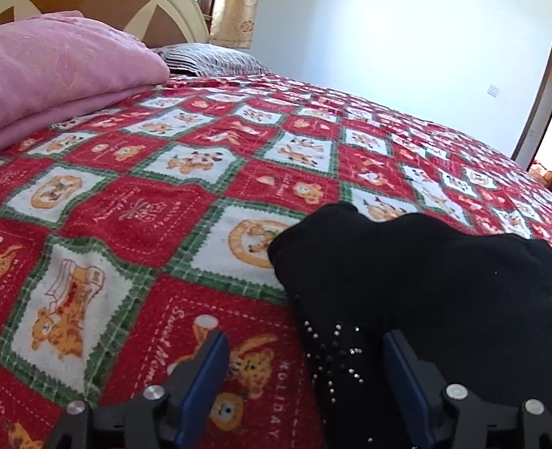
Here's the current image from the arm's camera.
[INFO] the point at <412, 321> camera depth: 11.7 centimeters
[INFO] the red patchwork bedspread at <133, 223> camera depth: 18.0 centimeters
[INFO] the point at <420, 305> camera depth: 12.1 centimeters
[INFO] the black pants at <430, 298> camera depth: 12.3 centimeters
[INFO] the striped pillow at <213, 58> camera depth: 96.7 centimeters
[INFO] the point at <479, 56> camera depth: 159.1 centimeters
